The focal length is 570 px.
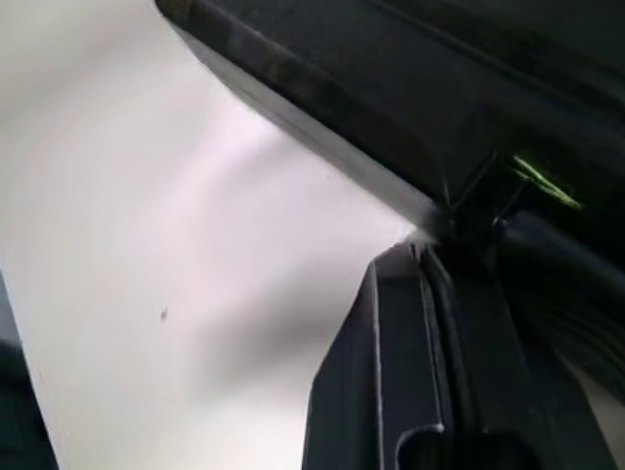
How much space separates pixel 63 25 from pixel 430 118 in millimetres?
128

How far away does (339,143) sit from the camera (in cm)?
8.1

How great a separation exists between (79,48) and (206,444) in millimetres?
108

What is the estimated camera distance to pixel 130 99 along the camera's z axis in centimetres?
13.8

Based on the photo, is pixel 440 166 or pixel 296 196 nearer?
pixel 440 166

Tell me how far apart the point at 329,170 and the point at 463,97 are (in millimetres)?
46

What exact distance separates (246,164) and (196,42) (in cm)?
3.2

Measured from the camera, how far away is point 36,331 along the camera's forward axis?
0.421 ft

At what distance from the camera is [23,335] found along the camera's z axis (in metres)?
0.129

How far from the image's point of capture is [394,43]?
0.243ft

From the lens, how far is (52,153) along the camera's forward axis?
0.143m

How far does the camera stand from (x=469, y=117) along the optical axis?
0.225 ft

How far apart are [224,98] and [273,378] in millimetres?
62

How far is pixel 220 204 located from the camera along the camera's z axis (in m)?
0.120

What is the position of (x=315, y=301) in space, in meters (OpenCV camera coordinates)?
(0.001, 0.012, 0.107)

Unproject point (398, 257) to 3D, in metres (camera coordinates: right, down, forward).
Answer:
(0.012, 0.003, 0.080)

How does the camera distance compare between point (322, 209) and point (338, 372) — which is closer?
point (338, 372)

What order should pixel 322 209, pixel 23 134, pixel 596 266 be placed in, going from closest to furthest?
pixel 596 266, pixel 322 209, pixel 23 134

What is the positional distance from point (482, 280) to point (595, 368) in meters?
0.020

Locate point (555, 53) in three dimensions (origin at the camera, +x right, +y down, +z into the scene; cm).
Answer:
(3.0, -2.2, 6.7)

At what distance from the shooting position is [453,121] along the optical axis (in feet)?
0.226

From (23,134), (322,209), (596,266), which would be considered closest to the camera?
(596,266)

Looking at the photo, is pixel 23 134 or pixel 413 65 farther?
pixel 23 134
